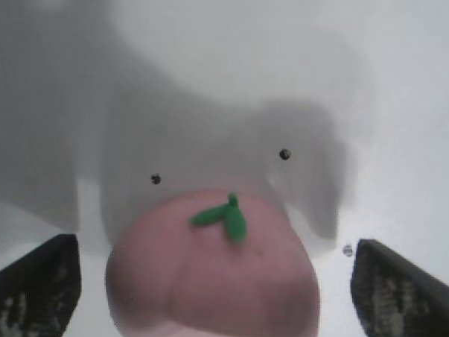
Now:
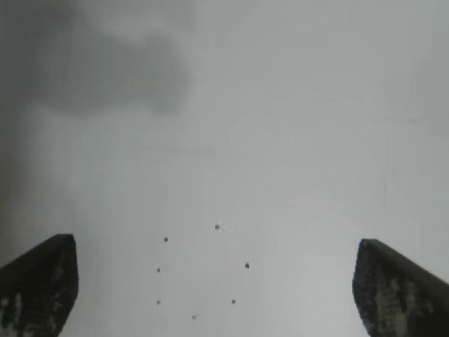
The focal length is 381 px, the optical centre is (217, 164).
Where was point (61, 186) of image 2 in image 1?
out of view
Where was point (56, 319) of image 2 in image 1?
on the gripper
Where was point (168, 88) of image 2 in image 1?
out of view
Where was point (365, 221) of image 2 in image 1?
out of view
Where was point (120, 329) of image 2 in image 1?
out of view
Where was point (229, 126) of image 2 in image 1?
out of view
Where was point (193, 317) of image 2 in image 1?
out of view
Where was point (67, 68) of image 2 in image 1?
out of view
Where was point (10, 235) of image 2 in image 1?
out of view
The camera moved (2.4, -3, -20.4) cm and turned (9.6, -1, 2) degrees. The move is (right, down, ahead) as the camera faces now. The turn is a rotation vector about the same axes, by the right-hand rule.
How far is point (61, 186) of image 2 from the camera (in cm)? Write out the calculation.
Match in image 1: out of view, so can't triangulate
Depth ≈ 33.4 cm
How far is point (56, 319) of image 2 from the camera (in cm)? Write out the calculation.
Match in image 1: it moves with the camera, so can't triangulate
Depth ≈ 10.7 cm
